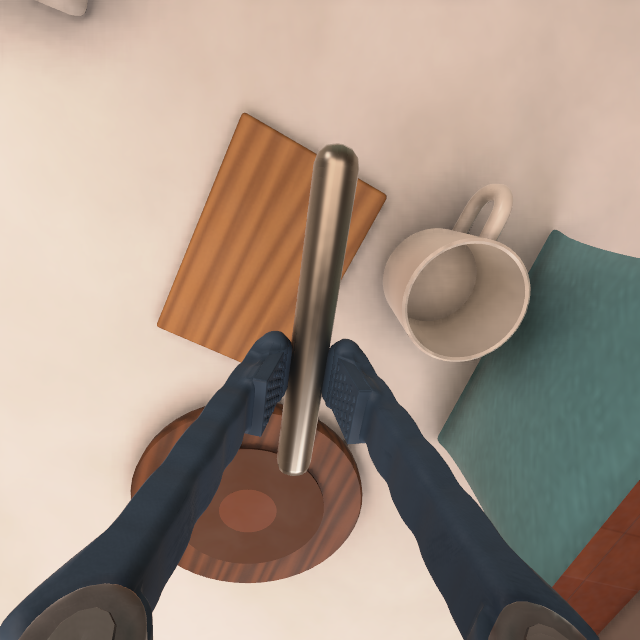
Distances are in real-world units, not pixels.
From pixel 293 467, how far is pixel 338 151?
146mm

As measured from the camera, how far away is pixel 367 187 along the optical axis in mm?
273

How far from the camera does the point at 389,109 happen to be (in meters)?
0.262

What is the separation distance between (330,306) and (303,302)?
1.2cm

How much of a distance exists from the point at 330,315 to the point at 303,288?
0.017 metres

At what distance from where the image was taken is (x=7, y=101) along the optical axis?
9.77 inches

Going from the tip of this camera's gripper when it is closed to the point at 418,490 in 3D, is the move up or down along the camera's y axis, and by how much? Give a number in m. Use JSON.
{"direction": "down", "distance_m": 0.026}

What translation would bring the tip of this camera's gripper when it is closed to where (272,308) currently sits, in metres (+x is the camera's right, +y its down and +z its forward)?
(-0.033, -0.032, 0.127)

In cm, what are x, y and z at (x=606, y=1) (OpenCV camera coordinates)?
(19.4, -21.6, 24.6)

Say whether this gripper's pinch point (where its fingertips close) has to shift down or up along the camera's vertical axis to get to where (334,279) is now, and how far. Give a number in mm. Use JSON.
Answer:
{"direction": "up", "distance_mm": 39}

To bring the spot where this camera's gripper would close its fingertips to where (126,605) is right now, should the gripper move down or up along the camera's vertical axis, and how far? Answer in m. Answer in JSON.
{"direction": "down", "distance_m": 0.024}

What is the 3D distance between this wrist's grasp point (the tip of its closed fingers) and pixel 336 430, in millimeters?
204

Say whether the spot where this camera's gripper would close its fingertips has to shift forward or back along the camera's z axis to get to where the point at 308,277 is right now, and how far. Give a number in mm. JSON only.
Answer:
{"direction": "back", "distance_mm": 24}

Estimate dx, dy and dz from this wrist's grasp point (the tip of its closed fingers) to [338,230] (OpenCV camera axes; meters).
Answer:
(0.014, -0.057, -0.031)

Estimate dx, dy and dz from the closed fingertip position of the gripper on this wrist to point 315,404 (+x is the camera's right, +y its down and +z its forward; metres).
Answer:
(0.004, 0.018, -0.002)

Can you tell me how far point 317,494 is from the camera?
0.356 metres

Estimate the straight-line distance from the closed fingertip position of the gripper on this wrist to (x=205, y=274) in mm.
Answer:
153

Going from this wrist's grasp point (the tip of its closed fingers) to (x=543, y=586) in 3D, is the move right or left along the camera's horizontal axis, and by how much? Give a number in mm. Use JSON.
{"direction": "right", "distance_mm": 53}

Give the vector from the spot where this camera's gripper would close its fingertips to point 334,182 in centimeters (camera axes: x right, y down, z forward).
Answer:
(1.2, -7.4, -3.8)

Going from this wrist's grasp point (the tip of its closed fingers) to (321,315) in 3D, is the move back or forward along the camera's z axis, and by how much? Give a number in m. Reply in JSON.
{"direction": "back", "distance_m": 0.020}
